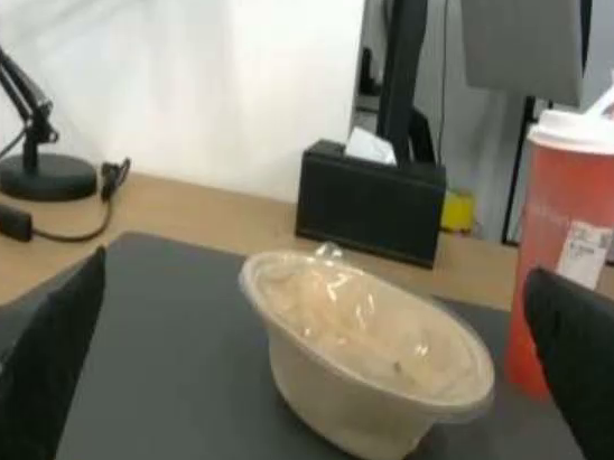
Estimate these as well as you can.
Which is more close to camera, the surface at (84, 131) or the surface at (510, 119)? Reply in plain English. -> The surface at (84, 131) is closest.
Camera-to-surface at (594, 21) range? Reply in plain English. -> 2849 mm or so.
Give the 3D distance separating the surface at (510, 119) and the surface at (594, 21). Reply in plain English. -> Looks like 527 mm.
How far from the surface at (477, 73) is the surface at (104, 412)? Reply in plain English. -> Roughly 2094 mm in a straight line.
